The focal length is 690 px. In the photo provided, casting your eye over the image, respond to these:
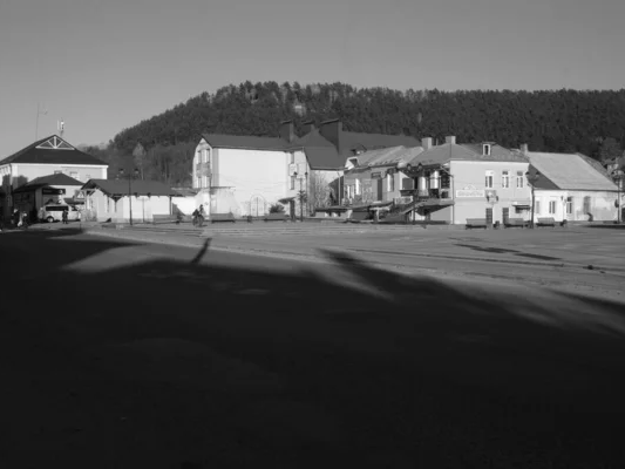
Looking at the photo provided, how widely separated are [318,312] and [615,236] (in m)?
34.6

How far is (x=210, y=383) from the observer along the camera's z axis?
22.2 ft

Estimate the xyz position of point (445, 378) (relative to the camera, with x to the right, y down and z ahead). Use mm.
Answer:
(1342, 1455, 6926)

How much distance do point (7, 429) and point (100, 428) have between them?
731 mm

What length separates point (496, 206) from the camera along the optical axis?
6837cm

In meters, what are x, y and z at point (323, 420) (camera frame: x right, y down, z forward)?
(0.09, 1.50, 5.55)

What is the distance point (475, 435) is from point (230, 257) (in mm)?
19981

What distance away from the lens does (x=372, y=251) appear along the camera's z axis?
89.2ft

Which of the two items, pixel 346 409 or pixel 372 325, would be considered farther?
pixel 372 325

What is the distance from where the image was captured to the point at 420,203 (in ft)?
217

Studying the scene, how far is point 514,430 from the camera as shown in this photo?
5.27 m

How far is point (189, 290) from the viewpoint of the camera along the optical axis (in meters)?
14.5

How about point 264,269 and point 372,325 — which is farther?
point 264,269

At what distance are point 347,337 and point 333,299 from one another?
3.97m

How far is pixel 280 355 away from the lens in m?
8.05

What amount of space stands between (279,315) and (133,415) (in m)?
5.38

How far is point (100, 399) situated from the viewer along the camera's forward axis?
628cm

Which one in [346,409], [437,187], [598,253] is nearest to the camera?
[346,409]

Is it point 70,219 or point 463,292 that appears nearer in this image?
point 463,292

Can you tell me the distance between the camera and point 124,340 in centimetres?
902

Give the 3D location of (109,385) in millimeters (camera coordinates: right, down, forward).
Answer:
(-1990, 1479, 6771)

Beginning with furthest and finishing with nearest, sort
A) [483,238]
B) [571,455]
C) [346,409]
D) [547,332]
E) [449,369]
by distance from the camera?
[483,238]
[547,332]
[449,369]
[346,409]
[571,455]

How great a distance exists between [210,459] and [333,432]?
1.00 meters
